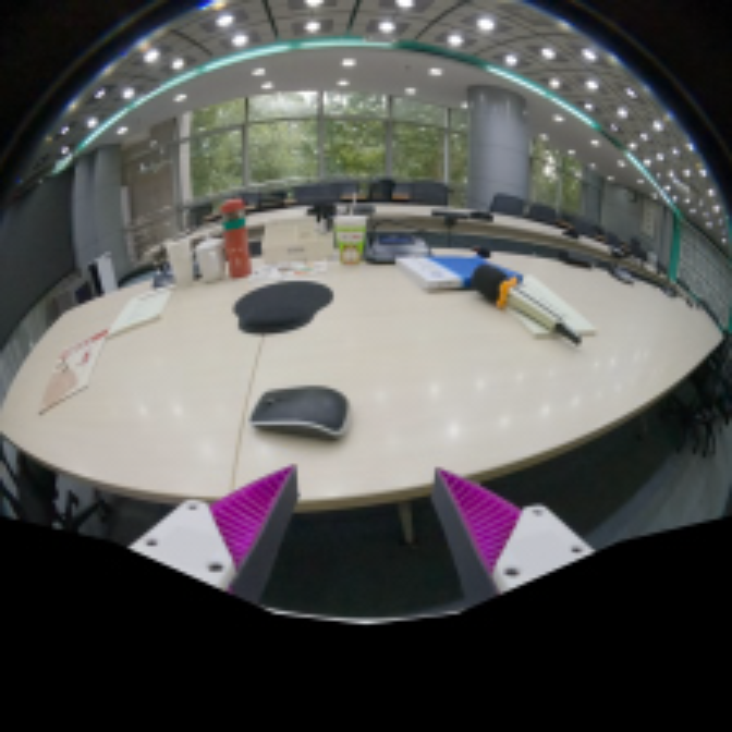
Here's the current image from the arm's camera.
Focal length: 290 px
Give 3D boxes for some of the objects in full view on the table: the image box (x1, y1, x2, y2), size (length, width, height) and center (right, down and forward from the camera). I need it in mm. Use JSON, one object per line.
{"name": "black computer mouse", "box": [252, 386, 350, 438], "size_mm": [104, 54, 27], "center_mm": [-69, 52, 298]}

